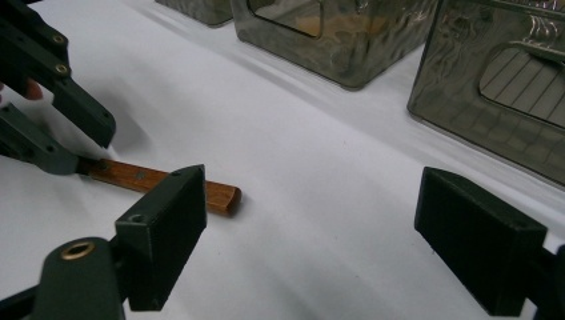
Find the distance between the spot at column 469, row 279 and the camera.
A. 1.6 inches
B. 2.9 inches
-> B
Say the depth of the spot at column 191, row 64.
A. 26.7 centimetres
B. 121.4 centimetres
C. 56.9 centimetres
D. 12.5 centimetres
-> A
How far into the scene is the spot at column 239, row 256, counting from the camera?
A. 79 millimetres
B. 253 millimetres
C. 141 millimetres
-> C
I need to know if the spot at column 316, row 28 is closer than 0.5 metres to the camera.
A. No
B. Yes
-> B
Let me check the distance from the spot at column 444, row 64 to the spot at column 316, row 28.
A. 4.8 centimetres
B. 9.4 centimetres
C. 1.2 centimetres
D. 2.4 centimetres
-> B
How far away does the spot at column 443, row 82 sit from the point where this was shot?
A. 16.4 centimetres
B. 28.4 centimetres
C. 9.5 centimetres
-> A
